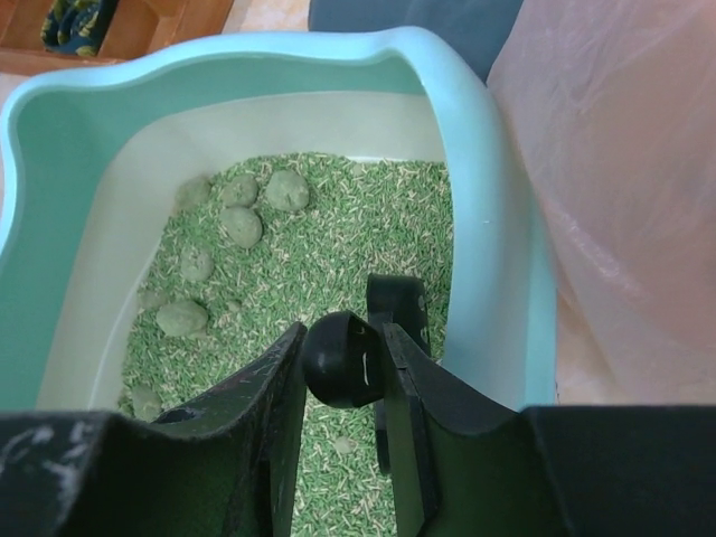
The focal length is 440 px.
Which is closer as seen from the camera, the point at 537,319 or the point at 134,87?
the point at 537,319

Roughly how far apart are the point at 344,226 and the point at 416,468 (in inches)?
10.55

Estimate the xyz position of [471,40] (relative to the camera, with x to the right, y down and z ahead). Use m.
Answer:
(0.081, -0.165, 0.310)

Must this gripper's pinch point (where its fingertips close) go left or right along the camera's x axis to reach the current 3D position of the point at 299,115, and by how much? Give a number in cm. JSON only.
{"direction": "left", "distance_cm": 3.7}

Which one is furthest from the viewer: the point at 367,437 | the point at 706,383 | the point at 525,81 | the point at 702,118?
the point at 367,437

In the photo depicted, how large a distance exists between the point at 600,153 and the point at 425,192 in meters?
0.212

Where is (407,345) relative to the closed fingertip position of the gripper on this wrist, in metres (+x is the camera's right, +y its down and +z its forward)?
(0.017, 0.000, -0.029)

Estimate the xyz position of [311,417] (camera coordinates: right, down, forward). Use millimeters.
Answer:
(-33, 104, 312)

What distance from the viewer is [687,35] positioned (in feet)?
0.247

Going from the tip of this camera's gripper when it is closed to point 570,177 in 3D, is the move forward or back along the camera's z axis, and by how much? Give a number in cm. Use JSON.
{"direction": "back", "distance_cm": 3.0}

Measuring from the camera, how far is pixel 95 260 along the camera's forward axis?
332 millimetres

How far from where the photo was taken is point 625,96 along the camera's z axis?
9.2 cm

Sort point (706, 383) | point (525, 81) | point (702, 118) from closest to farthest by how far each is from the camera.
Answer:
point (702, 118)
point (706, 383)
point (525, 81)

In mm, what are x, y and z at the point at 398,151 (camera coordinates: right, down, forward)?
(30, -88, 320)

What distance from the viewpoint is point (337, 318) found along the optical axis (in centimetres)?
13.6

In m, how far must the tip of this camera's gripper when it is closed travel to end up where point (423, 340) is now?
0.050

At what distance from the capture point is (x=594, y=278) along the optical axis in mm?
126

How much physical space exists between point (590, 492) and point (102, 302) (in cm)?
37.9

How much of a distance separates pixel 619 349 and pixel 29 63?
2.077ft

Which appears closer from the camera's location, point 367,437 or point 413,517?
point 413,517

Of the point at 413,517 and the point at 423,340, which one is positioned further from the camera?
the point at 423,340

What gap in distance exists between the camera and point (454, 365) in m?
0.151

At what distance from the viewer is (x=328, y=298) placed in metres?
0.320

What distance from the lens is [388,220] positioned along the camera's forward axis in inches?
12.52

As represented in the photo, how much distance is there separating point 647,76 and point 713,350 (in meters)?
0.068

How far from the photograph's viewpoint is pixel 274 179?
13.61 inches

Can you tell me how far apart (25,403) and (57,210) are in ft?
0.423
